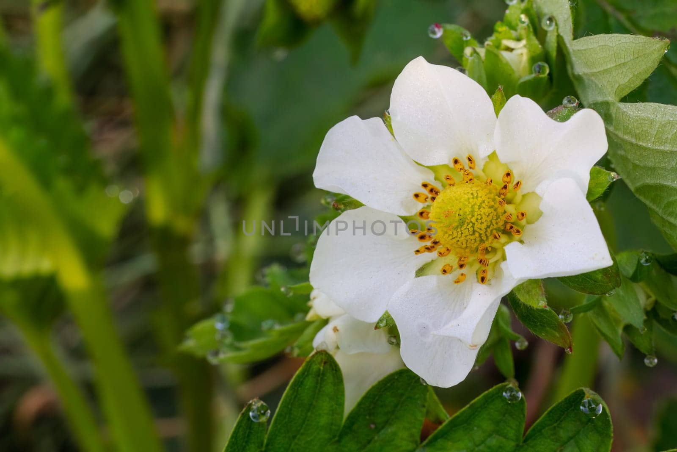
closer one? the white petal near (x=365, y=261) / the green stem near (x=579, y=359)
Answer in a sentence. That's the white petal.
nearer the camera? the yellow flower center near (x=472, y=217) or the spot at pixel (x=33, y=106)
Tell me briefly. The yellow flower center near (x=472, y=217), it seems.
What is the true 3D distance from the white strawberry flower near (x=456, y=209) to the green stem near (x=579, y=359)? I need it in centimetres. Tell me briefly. approx 3.4 cm
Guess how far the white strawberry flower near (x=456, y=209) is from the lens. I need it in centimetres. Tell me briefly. Roughly 9.4 cm.
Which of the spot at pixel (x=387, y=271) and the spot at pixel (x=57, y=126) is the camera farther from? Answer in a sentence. The farther one is the spot at pixel (x=57, y=126).
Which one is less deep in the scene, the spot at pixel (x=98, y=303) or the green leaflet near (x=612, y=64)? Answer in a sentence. The nearer one is the green leaflet near (x=612, y=64).
